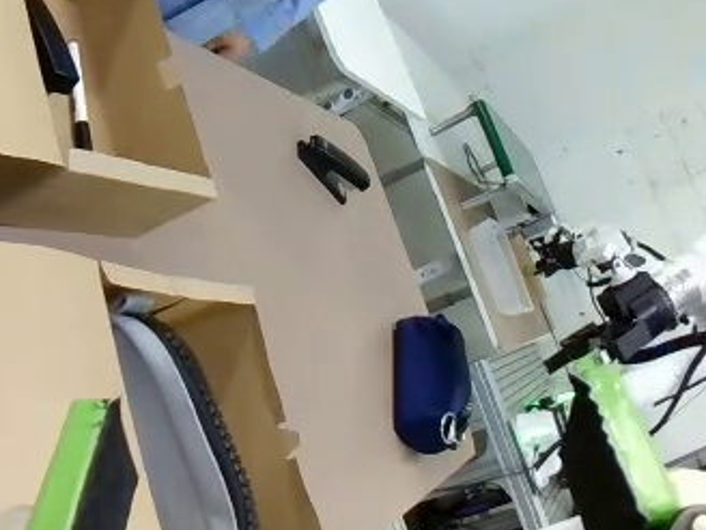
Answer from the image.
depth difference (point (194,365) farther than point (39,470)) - 148 mm
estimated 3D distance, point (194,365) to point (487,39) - 3501 mm
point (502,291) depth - 2194 mm
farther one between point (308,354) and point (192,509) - point (308,354)
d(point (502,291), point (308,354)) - 1437 mm
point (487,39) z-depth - 3703 mm
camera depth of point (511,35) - 3707 mm
